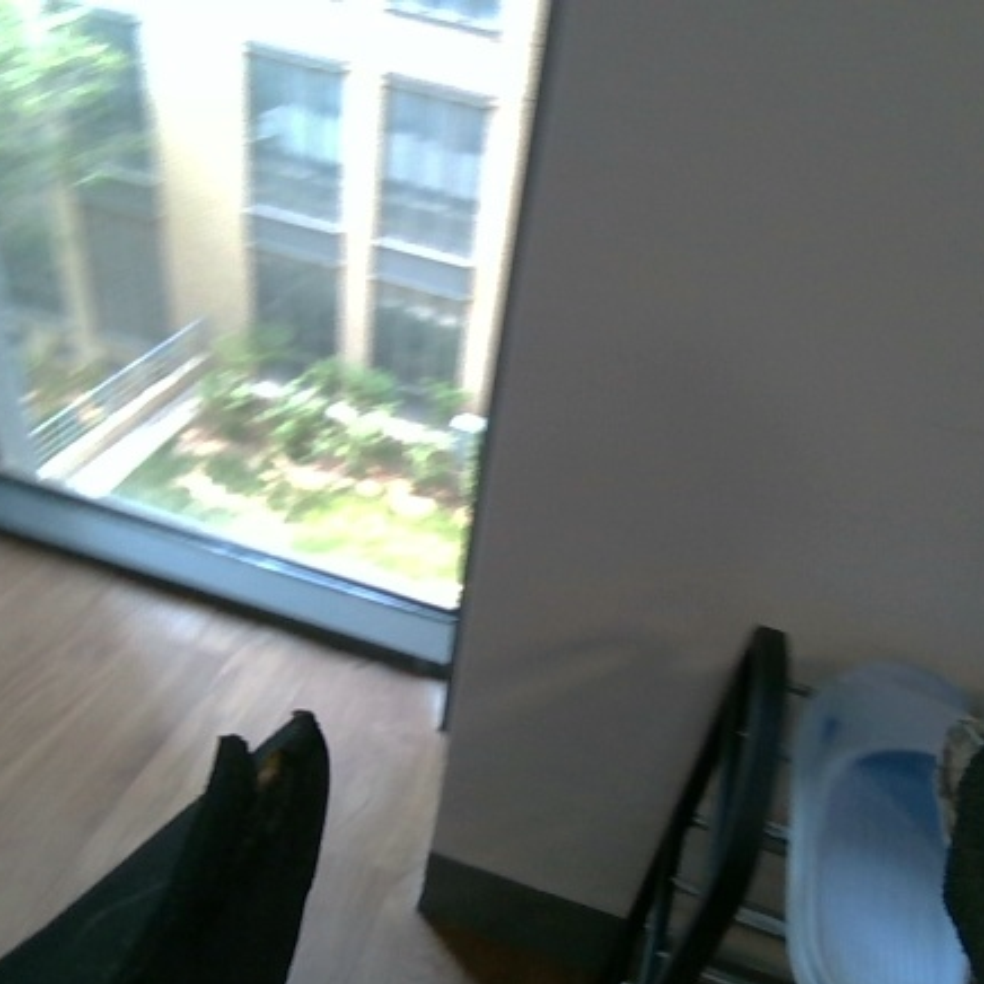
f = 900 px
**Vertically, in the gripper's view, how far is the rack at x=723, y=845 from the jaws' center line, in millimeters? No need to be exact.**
down 270

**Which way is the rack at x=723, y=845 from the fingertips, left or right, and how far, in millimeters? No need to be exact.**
right 78

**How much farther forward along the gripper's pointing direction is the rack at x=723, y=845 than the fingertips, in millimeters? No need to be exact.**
229

